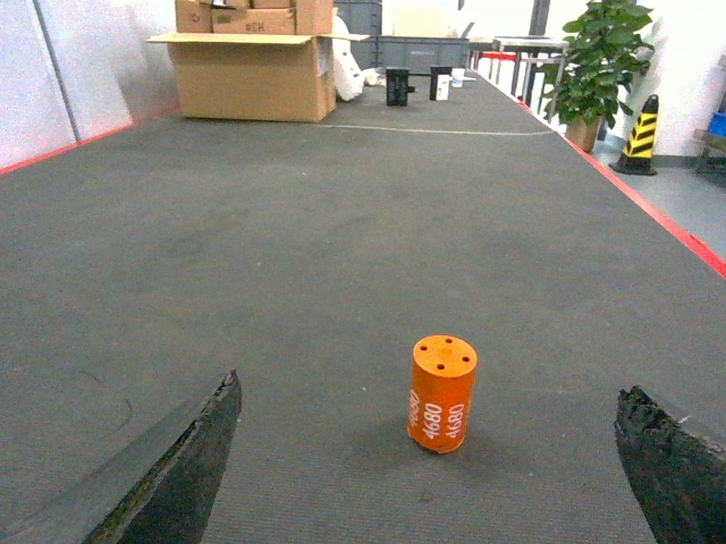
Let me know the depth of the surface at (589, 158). 109.9 centimeters
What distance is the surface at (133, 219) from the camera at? 73.4 centimeters
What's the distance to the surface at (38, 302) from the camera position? 51.1 centimeters
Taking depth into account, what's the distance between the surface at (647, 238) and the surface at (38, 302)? 85.3 centimeters
